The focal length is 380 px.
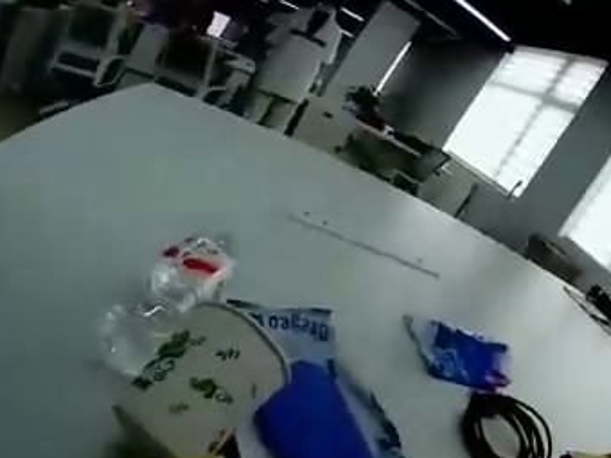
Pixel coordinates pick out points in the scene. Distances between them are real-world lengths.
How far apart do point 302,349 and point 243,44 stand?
337.2 centimetres

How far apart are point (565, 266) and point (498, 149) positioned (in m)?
1.901

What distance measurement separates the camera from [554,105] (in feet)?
10.374

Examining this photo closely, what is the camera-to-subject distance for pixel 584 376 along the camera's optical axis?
0.544m

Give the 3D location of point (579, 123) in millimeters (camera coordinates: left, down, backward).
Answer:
(-2410, -1110, -2734)

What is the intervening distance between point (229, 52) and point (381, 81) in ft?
11.741

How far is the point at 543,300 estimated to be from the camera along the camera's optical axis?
2.947ft

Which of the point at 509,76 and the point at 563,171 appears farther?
the point at 509,76

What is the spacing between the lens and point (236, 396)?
0.171 m

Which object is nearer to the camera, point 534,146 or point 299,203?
point 299,203

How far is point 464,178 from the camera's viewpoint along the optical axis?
3955mm

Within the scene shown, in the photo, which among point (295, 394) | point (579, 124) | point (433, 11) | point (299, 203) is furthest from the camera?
point (433, 11)

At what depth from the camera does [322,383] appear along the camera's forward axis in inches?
10.62

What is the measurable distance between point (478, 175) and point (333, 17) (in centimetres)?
236.6

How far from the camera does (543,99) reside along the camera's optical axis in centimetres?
333.2

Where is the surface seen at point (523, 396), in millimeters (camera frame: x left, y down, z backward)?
(-275, 211, -391)

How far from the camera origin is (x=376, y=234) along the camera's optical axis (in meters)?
0.684

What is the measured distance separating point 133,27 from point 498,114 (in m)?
3.898

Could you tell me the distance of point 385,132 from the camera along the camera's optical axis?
3.743 m

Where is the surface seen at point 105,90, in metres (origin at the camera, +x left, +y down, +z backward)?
(1.632, -1.131, -2.564)

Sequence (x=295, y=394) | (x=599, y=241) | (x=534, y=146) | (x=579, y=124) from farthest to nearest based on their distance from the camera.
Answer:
(x=534, y=146), (x=579, y=124), (x=599, y=241), (x=295, y=394)

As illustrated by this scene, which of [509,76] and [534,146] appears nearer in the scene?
[534,146]

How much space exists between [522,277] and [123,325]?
43.31 inches
